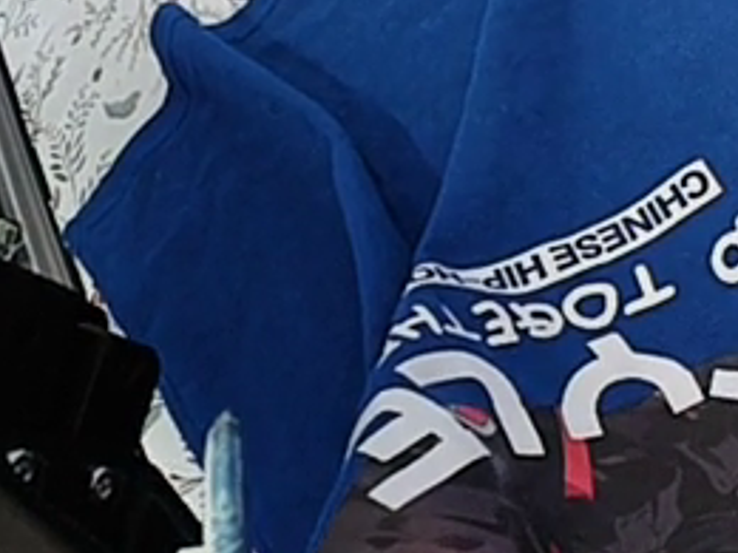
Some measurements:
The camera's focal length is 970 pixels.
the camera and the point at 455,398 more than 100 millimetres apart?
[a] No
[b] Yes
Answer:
[b]
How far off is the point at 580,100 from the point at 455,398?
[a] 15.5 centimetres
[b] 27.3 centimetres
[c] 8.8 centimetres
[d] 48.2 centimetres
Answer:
[c]
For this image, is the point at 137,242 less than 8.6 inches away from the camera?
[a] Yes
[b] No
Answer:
[b]
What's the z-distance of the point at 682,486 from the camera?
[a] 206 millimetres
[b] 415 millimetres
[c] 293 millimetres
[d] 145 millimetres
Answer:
[a]
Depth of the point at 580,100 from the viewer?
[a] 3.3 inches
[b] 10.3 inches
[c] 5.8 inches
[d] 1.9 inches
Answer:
[b]
